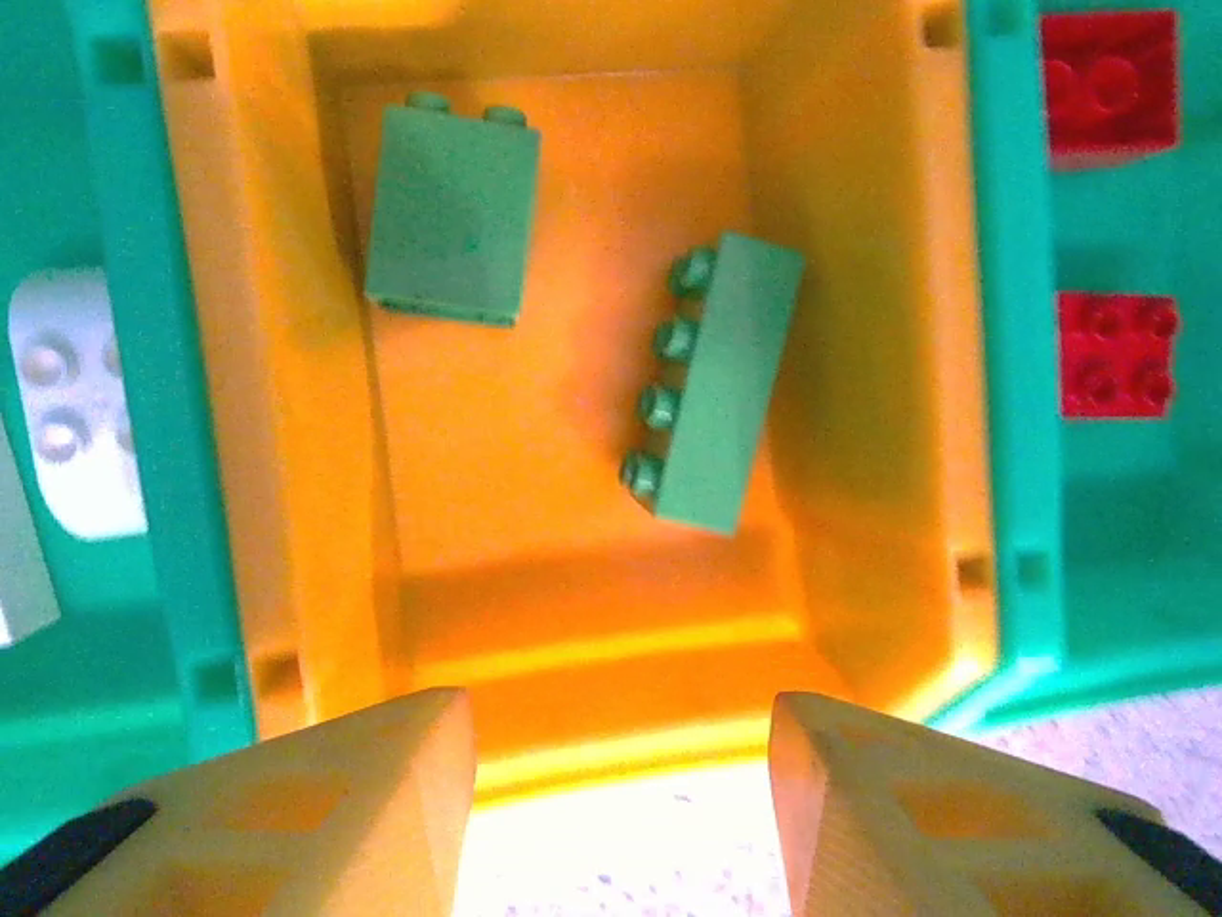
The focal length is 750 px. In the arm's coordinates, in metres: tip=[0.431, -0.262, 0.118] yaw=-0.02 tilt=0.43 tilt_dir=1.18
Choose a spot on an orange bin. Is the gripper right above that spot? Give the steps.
Orange bin: at (287, 478)
Where the gripper would land: (558, 564)
Offset right in the picture: about -0.046 m
Offset up in the picture: about 0.030 m
Picture right, in the arm's axes = (cos(yaw), sin(yaw)) = (cos(-0.02), sin(-0.02)) = (1.000, -0.020)
Picture up, in the arm's axes = (-sin(yaw), cos(yaw)) = (0.020, 1.000)
Move = offset right * picture right + offset up * picture up = -0.046 * (1.000, -0.020) + 0.030 * (0.020, 1.000) = (-0.045, 0.031) m
Target = tip + move = (0.431, -0.262) + (-0.045, 0.031) = (0.386, -0.231) m
Distance to move = sqrt((-0.045)^2 + 0.031^2) = 0.055 m
Lined up (within 0.02 m)? 0.055 >= 0.02, so no
